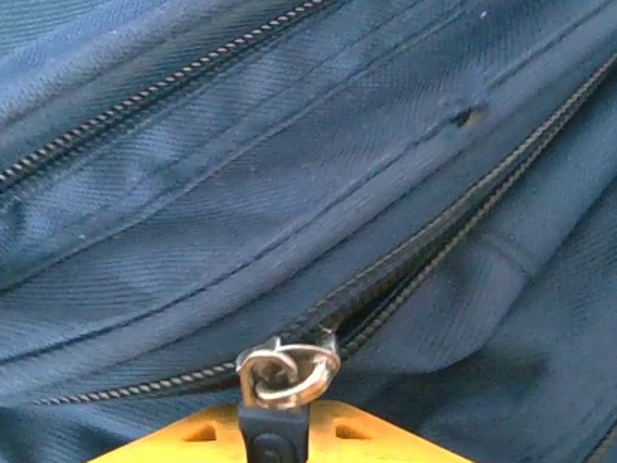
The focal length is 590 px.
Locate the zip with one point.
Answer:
[429, 268]

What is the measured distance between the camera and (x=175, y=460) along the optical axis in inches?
2.86

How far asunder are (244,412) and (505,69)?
9.3 cm

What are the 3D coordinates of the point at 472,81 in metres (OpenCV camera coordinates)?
(0.035, -0.032, 0.128)

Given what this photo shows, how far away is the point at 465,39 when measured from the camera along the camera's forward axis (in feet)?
0.423

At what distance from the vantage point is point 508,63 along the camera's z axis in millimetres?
130

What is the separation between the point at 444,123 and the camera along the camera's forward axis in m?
0.126

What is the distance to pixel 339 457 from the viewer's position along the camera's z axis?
7.4 centimetres

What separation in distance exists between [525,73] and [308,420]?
0.091 m

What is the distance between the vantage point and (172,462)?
0.072m

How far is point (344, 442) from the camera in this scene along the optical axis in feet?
0.257

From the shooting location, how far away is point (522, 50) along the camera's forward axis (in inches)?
5.13

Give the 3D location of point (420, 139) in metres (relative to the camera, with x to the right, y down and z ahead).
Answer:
(0.023, -0.019, 0.124)
